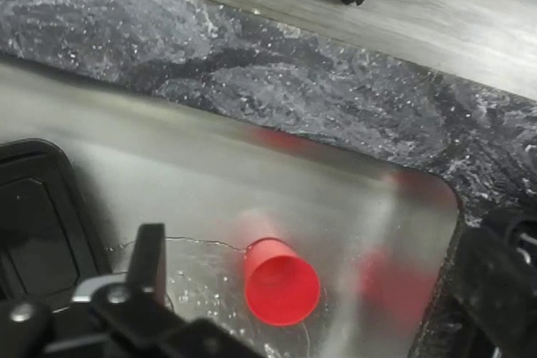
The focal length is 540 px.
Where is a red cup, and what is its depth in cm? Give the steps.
Pixel: (281, 282)
Opposite edges: (251, 312), (299, 256)
Apparent span = sqrt((299 - 251)^2 + (312 - 256)^2) = 74 px
True span: about 7.7 cm
Depth = focal length * true span / apparent span = 540 * 7.7 / 74 = 56.2 cm
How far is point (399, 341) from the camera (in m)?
0.553
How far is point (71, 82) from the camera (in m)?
0.552
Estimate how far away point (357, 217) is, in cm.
61.9
